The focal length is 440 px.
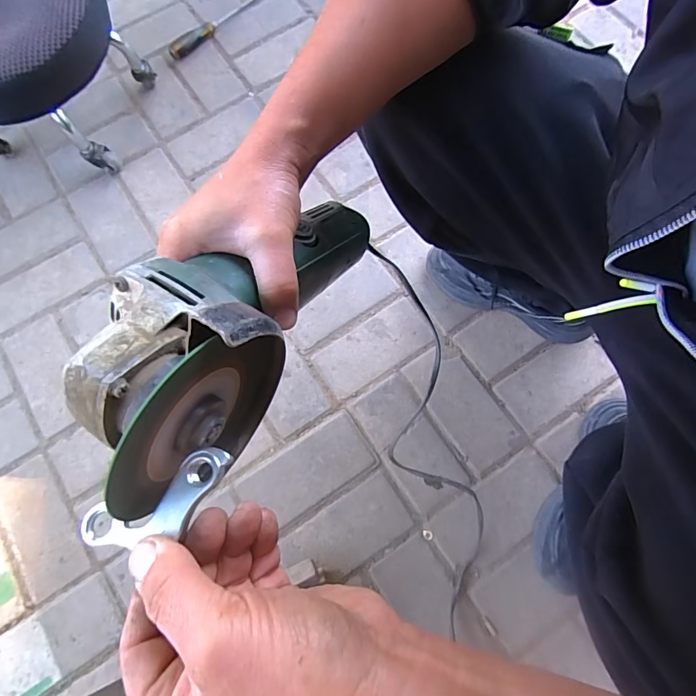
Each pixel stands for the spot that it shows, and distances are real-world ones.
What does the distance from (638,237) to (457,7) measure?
0.619 ft

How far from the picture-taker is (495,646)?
558 millimetres

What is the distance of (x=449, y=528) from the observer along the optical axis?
0.603m

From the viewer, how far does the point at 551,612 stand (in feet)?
1.883

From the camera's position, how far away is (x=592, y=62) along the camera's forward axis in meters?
0.356

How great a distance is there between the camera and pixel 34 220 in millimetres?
758

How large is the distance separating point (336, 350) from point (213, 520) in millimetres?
504

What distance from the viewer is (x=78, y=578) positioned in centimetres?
59.6

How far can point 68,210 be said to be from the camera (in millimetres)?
764

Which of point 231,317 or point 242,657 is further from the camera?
point 231,317

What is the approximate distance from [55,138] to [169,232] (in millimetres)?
786

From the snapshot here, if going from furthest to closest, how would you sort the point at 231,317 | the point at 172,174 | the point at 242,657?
the point at 172,174 → the point at 231,317 → the point at 242,657

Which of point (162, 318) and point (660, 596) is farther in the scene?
point (660, 596)

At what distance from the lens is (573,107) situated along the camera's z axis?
0.328 m

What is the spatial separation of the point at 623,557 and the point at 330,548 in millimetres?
398

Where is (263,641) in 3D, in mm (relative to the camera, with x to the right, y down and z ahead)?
(-27, 93, 137)

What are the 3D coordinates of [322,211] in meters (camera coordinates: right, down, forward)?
(-0.021, -0.109, 0.349)

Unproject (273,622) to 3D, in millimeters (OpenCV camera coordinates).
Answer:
(-24, 89, 142)

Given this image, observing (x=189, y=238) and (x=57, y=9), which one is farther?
(x=57, y=9)

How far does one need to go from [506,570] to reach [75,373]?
0.592m

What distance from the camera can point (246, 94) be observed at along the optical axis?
2.732ft

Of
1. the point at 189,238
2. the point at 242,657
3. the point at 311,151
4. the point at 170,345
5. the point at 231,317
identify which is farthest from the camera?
the point at 311,151

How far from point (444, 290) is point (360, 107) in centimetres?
43.8
